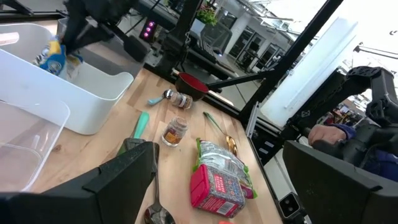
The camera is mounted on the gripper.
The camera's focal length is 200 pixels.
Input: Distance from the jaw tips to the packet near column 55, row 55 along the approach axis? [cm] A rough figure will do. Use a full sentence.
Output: The forward offset of the packet near column 55, row 55 from the gripper's fingertips along the approach axis is 22 cm.
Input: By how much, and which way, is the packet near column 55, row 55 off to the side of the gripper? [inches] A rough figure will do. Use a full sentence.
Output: The horizontal offset in the image from the tool tip to the packet near column 55, row 55 is 9 in to the left.
